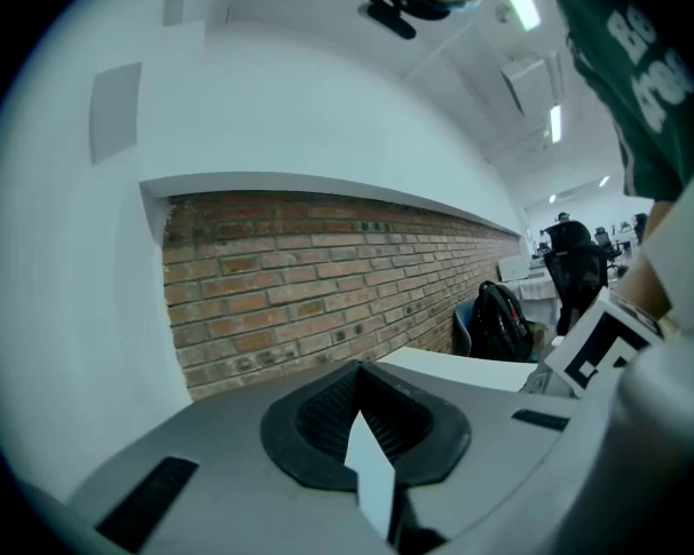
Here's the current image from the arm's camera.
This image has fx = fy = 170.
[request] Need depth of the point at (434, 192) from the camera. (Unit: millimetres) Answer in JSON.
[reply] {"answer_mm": 843}
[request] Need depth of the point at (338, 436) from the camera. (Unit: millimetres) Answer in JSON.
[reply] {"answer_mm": 79}
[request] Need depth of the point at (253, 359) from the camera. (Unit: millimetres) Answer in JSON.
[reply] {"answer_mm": 455}
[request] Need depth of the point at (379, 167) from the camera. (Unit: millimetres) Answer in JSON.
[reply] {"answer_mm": 650}
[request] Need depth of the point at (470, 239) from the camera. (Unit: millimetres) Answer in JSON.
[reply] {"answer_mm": 1323}
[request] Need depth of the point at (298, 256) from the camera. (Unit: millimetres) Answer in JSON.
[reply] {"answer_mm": 584}
